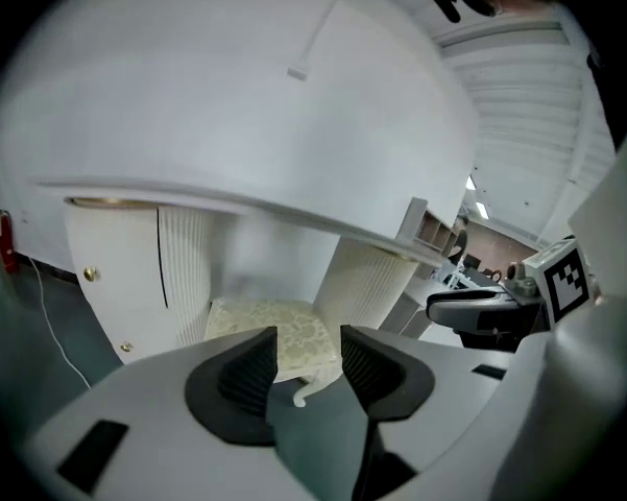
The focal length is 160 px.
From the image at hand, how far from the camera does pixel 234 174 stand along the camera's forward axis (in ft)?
1.914

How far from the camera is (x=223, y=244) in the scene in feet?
2.259

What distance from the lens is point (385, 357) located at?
6.6 centimetres

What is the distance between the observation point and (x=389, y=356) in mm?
65

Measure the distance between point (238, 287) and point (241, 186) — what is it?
53.8 centimetres

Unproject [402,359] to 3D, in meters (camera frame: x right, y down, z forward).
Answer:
(0.043, 0.052, 0.061)

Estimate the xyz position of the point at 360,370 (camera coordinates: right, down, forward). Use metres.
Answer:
(0.030, 0.075, 0.083)

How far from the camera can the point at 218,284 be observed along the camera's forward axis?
761mm

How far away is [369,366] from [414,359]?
1.08 inches

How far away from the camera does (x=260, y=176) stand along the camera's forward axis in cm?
62.8

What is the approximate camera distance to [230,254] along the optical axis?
2.365ft

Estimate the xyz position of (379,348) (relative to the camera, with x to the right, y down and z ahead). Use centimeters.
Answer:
(3.6, 5.3, 7.4)

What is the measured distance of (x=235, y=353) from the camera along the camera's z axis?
6.7 centimetres

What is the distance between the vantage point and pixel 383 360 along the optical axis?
0.220 ft
